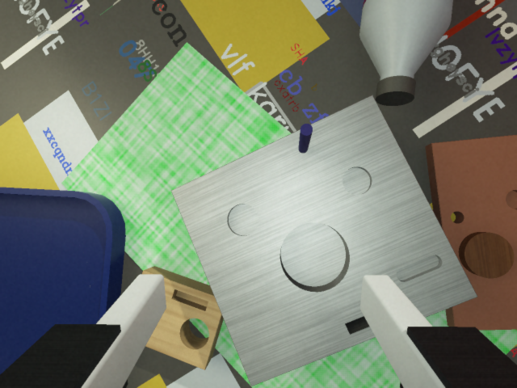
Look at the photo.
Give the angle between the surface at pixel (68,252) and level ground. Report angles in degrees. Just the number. 0
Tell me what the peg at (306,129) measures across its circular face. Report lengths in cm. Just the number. 0.7
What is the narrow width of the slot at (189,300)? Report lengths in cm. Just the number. 0.9
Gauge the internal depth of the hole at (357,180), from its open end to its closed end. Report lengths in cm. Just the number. 0.5
